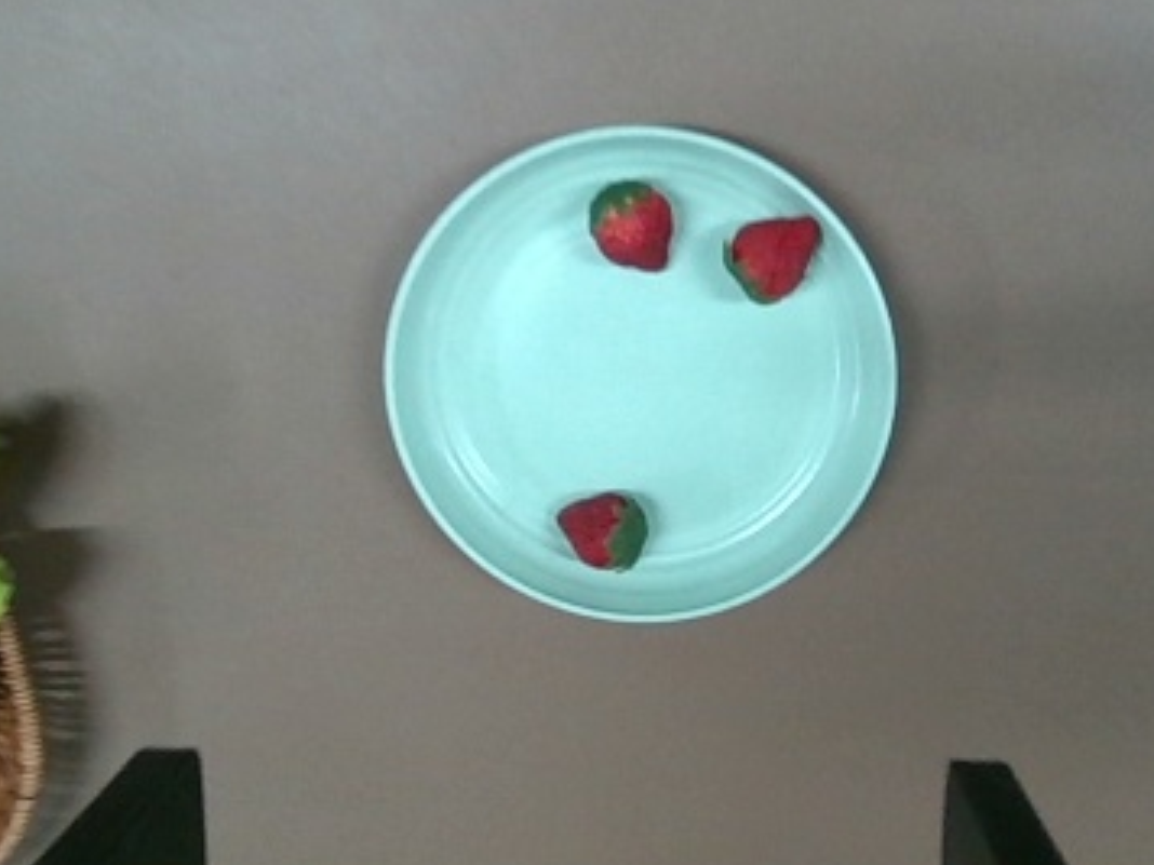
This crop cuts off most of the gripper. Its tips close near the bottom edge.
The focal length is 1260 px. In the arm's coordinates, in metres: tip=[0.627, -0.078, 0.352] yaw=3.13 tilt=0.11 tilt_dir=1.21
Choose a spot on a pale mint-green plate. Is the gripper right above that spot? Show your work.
Pale mint-green plate: at (581, 374)
Going straight down, the gripper lands at: (661, 348)
Offset right in the image ≈ -0.033 m
Offset up in the image ≈ -0.010 m
Image right, in the arm's axes = (cos(yaw), sin(yaw)) = (cos(3.13), sin(3.13)) = (-1.000, 0.012)
Image up, in the arm's axes = (-sin(yaw), cos(yaw)) = (-0.012, -1.000)
Move = offset right · image right + offset up · image up = -0.033 · (-1.000, 0.012) + (-0.010) · (-0.012, -1.000) = (0.033, 0.010) m
New position = tip + move = (0.627, -0.078) + (0.033, 0.010) = (0.660, -0.068) m
Length of the move = √(0.033² + 0.010²) = 0.034 m
Lined up (within 0.02 m)? 0.034 ≥ 0.02, so no
